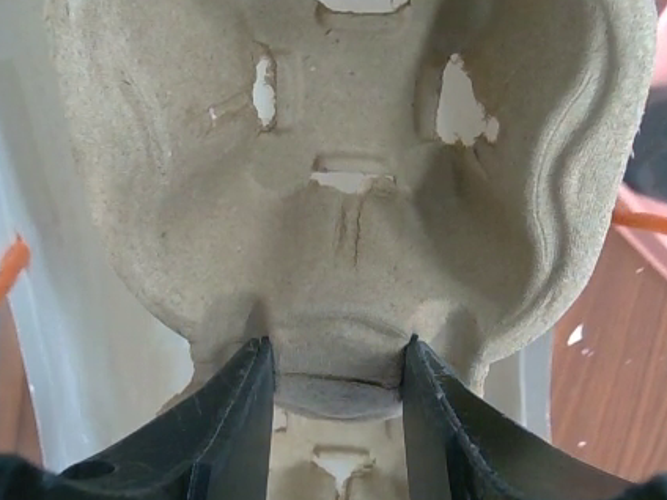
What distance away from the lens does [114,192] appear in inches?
4.83

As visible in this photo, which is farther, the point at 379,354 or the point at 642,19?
the point at 379,354

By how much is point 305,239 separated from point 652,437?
1.871ft

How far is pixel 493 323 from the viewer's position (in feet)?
0.444

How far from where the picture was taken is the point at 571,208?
118mm

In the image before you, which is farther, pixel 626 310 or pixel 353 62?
pixel 626 310

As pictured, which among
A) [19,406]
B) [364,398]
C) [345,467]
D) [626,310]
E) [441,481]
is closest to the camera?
[441,481]

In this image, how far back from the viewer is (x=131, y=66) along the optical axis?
11.5 cm

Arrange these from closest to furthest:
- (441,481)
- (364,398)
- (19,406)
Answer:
1. (441,481)
2. (364,398)
3. (19,406)

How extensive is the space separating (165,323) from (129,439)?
0.058 metres

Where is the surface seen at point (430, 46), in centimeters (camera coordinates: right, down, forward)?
(2.1, -4.4, 13.5)

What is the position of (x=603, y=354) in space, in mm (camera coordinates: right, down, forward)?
(237, 92, 535)

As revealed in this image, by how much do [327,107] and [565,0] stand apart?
58 mm

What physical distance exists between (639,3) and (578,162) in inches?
1.10

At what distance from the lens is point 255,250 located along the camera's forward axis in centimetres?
14.7

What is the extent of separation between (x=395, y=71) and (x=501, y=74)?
0.98 inches

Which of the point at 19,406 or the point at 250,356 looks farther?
the point at 19,406

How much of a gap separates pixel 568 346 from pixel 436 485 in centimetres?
46.9

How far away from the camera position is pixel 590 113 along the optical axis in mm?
110

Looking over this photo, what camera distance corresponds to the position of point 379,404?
0.484ft

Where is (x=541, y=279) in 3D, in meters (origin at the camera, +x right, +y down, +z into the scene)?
(0.043, 0.006, 0.126)

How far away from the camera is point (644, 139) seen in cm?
42.7

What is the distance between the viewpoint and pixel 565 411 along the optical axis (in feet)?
1.772
